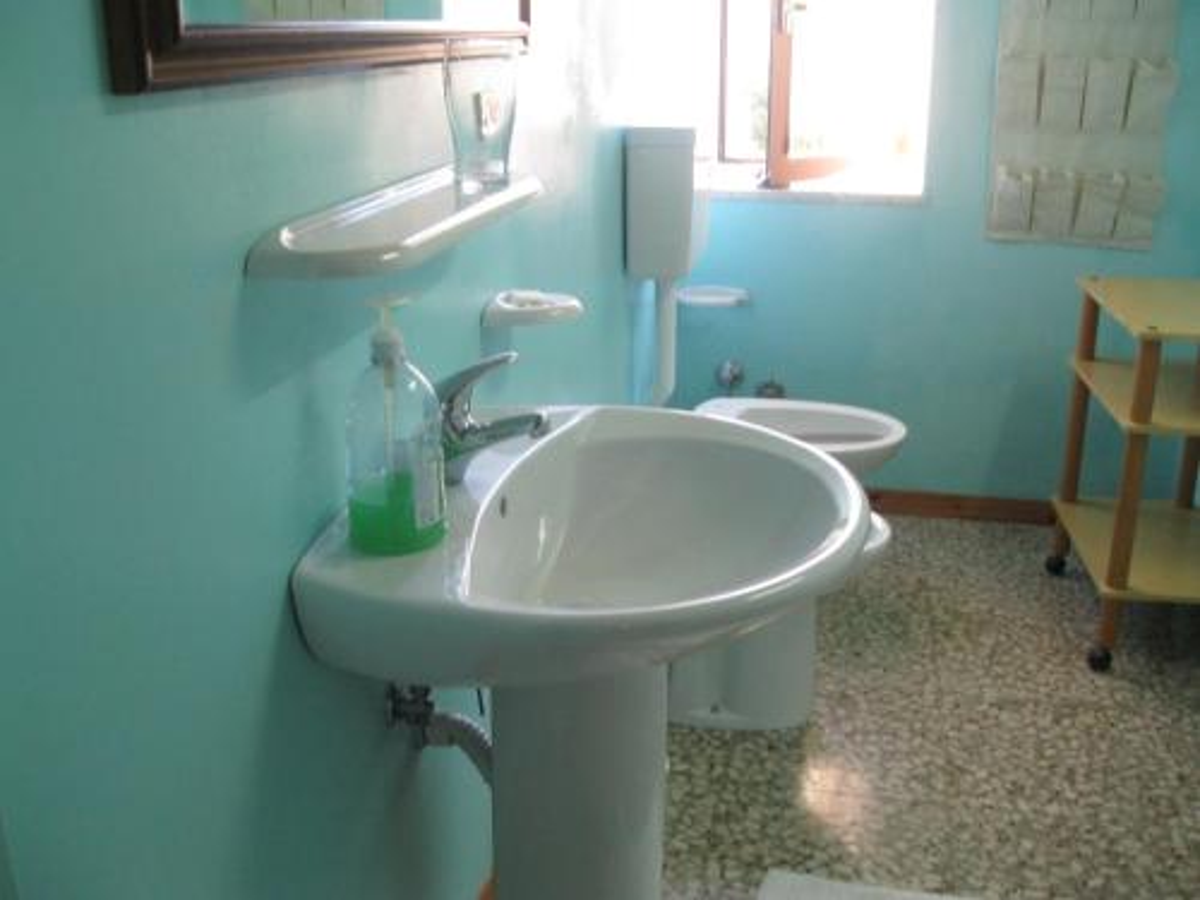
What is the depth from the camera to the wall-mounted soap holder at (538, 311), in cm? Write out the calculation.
Opposite edges: (483, 308), (584, 308)
True size across the line of sight ~ 14.7 cm
Size in the image = 584 - 483 = 101 px
Focal length ~ 1210 px
Distance = focal length * true size / size in the image = 1210 * 14.7 / 101 = 176.1 cm
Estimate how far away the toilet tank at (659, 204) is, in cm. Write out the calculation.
Opposite edges: (659, 127), (658, 281)
True size across the line of sight ~ 34.1 cm
Size in the image = sqrt((659 - 658)**2 + (281 - 127)**2) = 154 px
Distance = focal length * true size / size in the image = 1210 * 34.1 / 154 = 267.9 cm
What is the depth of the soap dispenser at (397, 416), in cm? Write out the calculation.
Opposite edges: (390, 304), (389, 554)
True size across the line of sight ~ 26.4 cm
Size in the image = sqrt((390 - 389)**2 + (554 - 304)**2) = 250 px
Distance = focal length * true size / size in the image = 1210 * 26.4 / 250 = 127.8 cm
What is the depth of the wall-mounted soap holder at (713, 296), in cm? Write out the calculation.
Opposite edges: (676, 296), (750, 296)
True size across the line of sight ~ 20.7 cm
Size in the image = 750 - 676 = 74 px
Distance = focal length * true size / size in the image = 1210 * 20.7 / 74 = 338.5 cm
